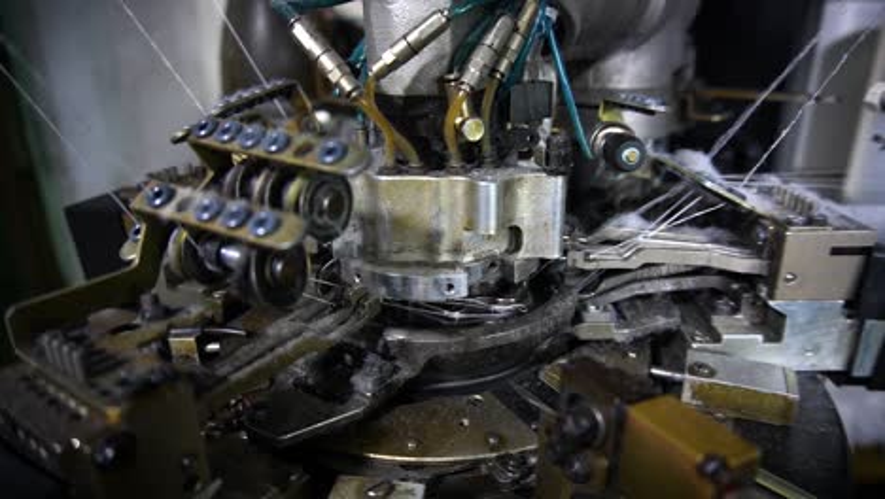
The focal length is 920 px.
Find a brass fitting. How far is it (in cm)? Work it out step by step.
Location: (411, 44)
Endpoints: (373, 76), (449, 12)
Size in the image = √((449 - 373)² + (76 - 12)²) = 99 px
True size ≈ 5.5 cm
Depth = focal length · true size / size in the image = 920 · 5.5 / 99 = 51.1 cm
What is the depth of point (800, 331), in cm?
60.3
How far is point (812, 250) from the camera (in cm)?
58.6
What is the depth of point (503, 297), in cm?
58.1
